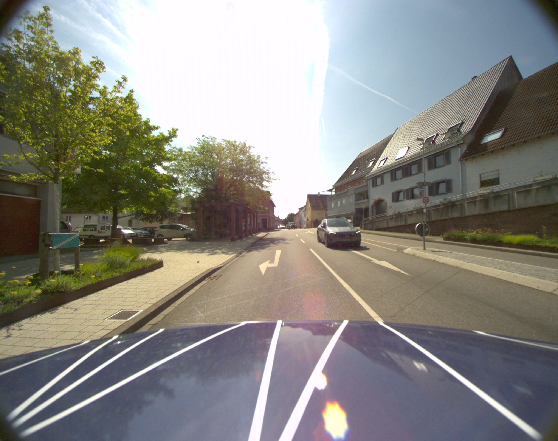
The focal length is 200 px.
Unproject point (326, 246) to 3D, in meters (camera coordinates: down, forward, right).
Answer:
(1.37, 11.17, 2.66)

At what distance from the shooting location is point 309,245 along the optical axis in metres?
12.5

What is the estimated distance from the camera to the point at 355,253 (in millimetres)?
9162

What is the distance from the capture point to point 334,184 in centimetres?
4327

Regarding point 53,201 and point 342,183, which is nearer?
point 53,201

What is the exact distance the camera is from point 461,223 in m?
14.3

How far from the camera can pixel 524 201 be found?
426 inches

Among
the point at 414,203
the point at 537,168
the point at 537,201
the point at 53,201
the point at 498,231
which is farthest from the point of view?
the point at 414,203

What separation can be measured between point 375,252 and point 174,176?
50.5 ft

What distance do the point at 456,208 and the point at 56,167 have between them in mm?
20212

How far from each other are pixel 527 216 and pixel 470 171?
8.35 m

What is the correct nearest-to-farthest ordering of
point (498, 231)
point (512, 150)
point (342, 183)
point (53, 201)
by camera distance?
point (53, 201) → point (498, 231) → point (512, 150) → point (342, 183)

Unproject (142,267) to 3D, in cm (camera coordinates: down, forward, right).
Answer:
(130, 565, -398)

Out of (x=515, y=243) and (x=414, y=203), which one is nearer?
(x=515, y=243)

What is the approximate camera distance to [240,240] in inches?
632

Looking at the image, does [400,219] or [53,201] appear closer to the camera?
[53,201]

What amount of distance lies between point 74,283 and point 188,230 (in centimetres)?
1401

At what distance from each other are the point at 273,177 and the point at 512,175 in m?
20.2

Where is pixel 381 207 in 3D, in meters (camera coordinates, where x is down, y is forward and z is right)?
(-2.21, 28.97, 15.00)

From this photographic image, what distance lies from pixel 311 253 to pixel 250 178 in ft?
42.8

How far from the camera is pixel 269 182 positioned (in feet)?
71.0

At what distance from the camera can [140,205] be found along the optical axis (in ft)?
37.0

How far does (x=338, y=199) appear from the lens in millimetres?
39770
